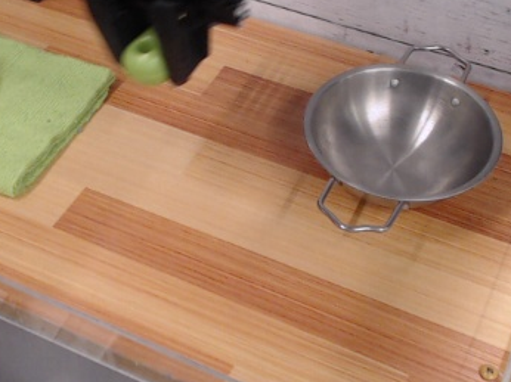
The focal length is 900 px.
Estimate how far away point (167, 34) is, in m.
0.40
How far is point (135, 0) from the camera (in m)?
0.41
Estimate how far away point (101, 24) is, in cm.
41.9
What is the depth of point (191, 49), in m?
0.42
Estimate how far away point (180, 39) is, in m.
0.40
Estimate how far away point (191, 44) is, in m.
0.42
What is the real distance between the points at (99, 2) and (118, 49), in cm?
2.8
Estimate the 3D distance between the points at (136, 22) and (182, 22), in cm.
4.6
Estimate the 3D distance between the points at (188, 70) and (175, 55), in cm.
2.1
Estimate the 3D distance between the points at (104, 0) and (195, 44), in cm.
4.8
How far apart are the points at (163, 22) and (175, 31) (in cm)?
0.6
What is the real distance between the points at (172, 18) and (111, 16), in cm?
4.0
